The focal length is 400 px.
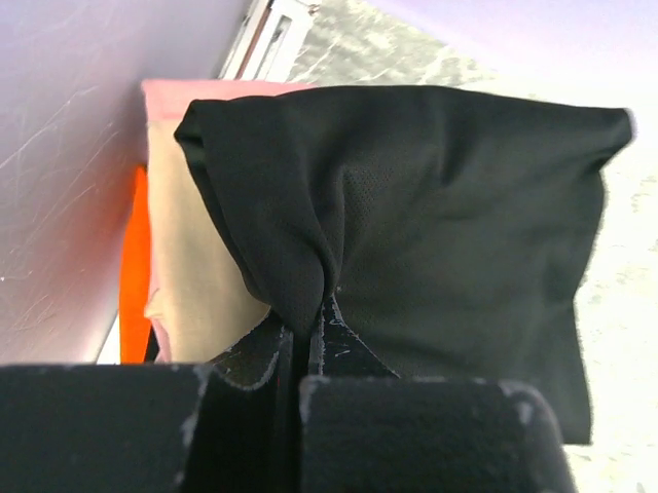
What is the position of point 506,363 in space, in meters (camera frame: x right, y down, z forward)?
(0.094, 0.060, 0.211)

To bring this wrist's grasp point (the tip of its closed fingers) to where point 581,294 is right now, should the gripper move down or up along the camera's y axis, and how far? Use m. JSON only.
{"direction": "down", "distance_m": 0.024}

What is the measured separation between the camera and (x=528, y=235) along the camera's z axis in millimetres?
211

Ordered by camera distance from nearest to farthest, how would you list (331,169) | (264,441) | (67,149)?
(264,441)
(331,169)
(67,149)

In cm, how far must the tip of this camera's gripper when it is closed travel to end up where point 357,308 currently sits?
2.2

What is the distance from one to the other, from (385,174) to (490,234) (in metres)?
0.079

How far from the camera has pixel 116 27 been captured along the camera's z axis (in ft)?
0.541

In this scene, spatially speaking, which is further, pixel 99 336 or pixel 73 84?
pixel 99 336

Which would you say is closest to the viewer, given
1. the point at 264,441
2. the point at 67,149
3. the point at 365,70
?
the point at 264,441

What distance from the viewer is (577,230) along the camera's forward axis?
222mm

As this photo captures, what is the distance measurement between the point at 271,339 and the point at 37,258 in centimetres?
13.9

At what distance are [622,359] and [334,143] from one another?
39.3 cm

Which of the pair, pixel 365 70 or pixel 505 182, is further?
pixel 365 70

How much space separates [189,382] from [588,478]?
470 mm

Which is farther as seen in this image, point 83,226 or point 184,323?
point 83,226

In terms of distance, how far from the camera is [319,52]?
13.00 inches

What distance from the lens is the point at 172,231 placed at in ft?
0.495

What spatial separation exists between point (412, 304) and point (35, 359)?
19.2 centimetres

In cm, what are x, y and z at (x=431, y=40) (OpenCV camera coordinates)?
(9.0, -18.1, 34.6)

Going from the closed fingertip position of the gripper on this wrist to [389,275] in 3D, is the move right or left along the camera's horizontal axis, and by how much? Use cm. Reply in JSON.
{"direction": "right", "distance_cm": 3.1}

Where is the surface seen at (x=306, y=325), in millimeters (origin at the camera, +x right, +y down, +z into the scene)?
(-5, 20, 105)

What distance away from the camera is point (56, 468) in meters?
0.029

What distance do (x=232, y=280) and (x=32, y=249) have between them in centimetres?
9.3

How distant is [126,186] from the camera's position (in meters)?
0.236

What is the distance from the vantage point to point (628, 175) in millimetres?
380

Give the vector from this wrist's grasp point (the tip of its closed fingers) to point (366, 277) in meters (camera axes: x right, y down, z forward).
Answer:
(0.021, -0.006, 0.012)

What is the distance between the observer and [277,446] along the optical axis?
0.060 m
